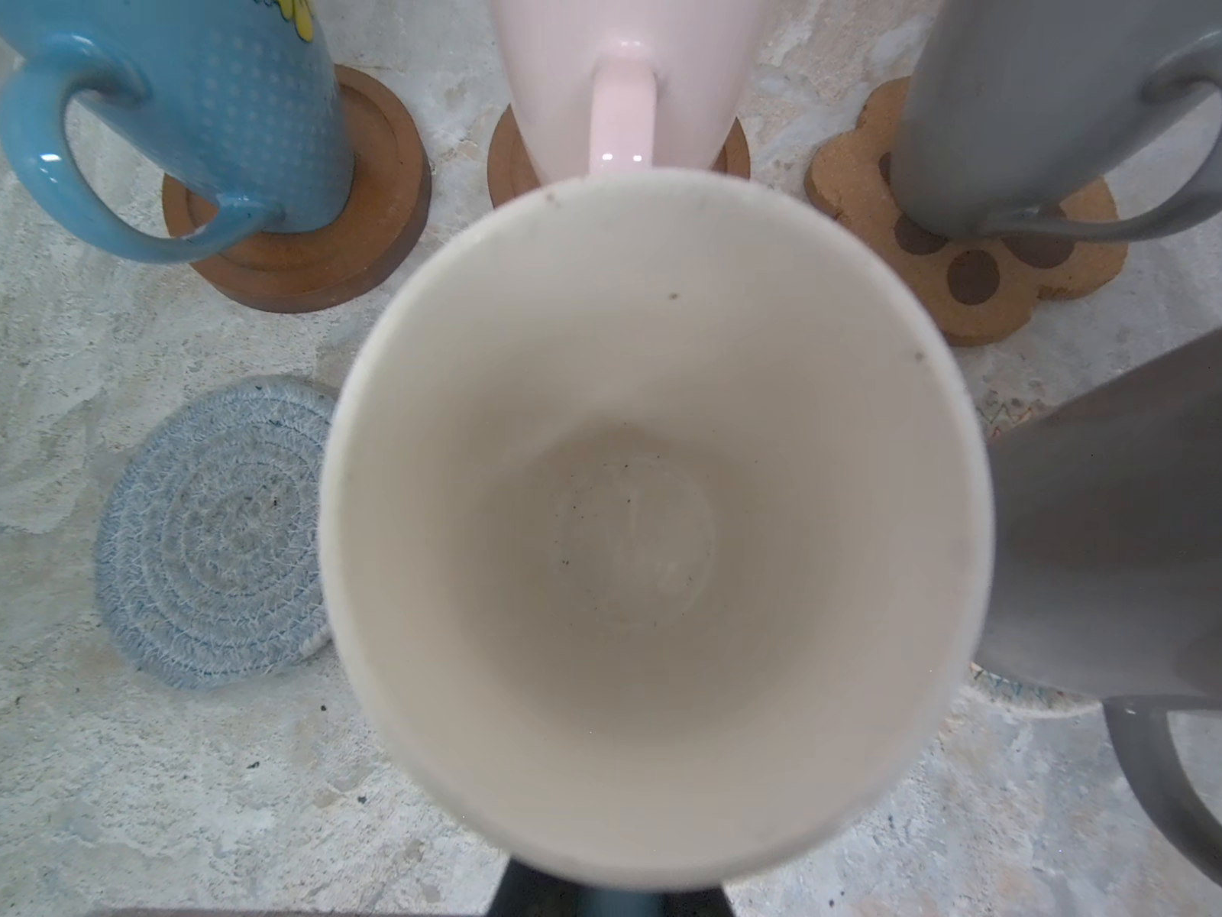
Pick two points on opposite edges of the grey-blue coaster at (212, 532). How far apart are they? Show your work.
Physical span ≈ 10.4 cm
Opposite edges: (211, 688), (216, 390)
Span in pixels = √((216 - 211)² + (688 - 390)²) = 298 px
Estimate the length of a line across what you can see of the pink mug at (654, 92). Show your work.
Physical span ≈ 6.6 cm
Opposite edges: (510, 92), (741, 92)
Span in pixels = 741 - 510 = 231 px
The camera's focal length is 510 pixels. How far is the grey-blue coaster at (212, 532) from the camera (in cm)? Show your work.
Depth = focal length · physical span / span in pixels = 510 · 10.4 / 298 = 17.8 cm
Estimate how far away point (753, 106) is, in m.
0.234
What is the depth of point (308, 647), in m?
0.181
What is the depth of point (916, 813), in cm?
17.1
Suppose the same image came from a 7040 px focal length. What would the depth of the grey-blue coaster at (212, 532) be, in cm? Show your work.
Depth = focal length · physical span / span in pixels = 7040 · 10.4 / 298 = 245.7 cm
